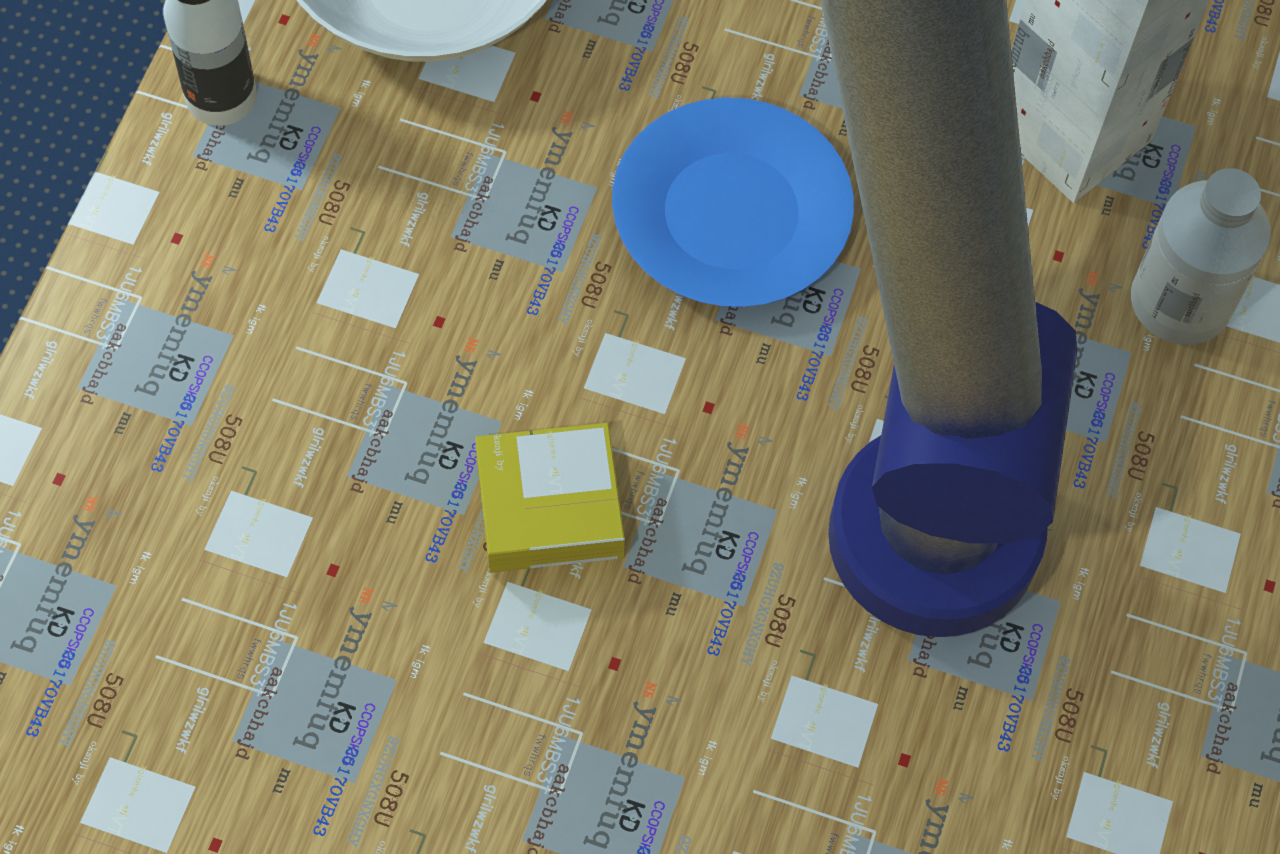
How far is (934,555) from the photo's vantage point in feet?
4.242

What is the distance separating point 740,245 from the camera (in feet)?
4.697

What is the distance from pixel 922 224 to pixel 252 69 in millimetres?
586

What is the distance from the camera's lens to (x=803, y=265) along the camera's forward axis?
141.7cm

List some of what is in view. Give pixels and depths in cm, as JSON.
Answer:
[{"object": "plate", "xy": [732, 202], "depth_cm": 144.4}]

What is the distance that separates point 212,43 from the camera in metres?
1.386

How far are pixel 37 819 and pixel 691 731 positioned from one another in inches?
13.62

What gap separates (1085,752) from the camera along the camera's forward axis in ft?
4.293

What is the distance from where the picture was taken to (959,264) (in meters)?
1.026

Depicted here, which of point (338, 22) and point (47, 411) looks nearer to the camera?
point (47, 411)

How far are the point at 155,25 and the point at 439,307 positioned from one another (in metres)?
1.105

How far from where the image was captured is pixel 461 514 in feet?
4.454

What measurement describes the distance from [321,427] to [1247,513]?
1.714ft

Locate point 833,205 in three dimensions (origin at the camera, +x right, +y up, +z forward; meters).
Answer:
(0.113, 0.130, 1.434)

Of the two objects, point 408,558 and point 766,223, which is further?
point 766,223

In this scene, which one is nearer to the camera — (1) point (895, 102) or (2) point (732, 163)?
(1) point (895, 102)

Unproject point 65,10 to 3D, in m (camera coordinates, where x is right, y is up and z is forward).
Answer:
(-0.566, 0.410, 2.410)

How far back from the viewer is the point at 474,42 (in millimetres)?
1472
